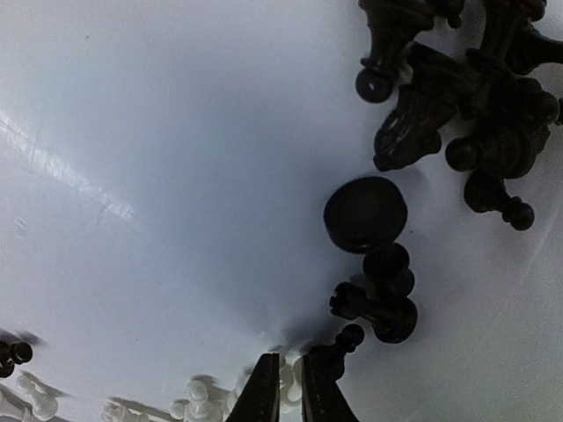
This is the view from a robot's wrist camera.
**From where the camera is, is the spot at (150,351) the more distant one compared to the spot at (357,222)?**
Yes.

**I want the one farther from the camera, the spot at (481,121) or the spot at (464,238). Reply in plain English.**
the spot at (464,238)

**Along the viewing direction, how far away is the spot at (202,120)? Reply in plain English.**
Around 6 cm.

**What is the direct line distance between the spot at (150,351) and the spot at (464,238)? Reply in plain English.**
I get 12 cm.

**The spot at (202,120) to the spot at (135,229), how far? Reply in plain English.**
3 cm or so.

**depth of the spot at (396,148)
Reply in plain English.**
It's roughly 6 cm from the lens.

